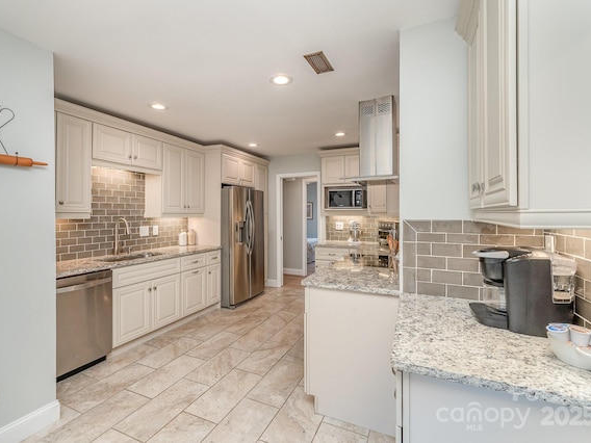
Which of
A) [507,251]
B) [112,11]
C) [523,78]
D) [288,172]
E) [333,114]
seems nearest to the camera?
[523,78]

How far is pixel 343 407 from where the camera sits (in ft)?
6.34

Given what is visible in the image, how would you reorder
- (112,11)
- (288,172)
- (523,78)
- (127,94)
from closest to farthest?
(523,78) → (112,11) → (127,94) → (288,172)

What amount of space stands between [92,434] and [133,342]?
4.26 feet

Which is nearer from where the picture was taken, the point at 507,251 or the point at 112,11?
the point at 507,251

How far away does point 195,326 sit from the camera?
3586 millimetres

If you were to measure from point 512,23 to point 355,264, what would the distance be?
1.90 m

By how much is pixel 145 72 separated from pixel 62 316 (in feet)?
6.53

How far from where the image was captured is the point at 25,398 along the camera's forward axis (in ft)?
5.80

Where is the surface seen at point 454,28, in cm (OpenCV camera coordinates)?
(85, -104, 164)

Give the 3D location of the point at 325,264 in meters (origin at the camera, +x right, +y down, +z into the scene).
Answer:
(0.44, 0.66, 4.56)

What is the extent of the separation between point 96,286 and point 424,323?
8.52 feet

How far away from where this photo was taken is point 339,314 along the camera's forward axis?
1888 mm

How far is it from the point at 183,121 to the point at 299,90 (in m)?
1.52

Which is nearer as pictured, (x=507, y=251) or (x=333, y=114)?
(x=507, y=251)

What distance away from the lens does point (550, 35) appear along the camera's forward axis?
0.89 m

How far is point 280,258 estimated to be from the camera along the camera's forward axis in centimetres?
554

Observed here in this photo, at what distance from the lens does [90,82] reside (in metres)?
2.34

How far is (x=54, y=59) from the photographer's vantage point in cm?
199

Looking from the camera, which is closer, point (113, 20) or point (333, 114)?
point (113, 20)

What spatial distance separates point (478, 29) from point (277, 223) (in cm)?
441

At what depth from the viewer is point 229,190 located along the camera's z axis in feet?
13.7

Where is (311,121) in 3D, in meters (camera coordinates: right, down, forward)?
(0.18, -1.15, 3.42)
